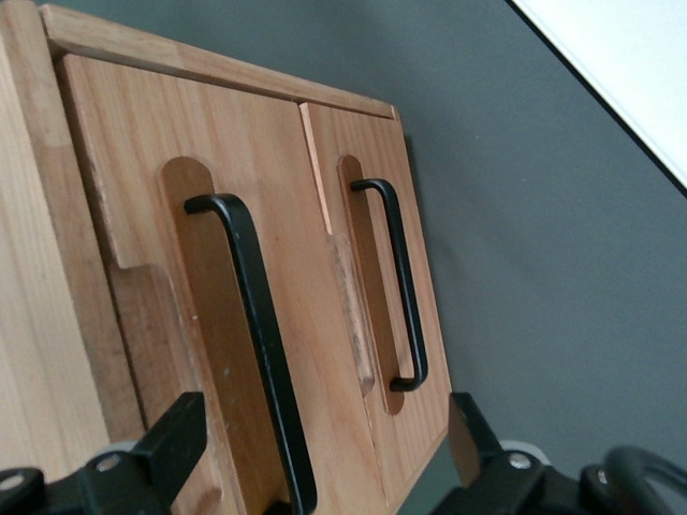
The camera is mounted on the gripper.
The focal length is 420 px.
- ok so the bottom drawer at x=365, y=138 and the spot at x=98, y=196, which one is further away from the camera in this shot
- the bottom drawer at x=365, y=138
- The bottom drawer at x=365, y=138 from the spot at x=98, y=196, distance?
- ~23.4 cm
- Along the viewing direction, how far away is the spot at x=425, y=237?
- ~43.5 cm
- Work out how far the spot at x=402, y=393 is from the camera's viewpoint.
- ~34.0 cm
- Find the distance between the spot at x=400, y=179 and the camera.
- ~39.7 cm
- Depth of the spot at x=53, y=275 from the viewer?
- ~15.4 cm
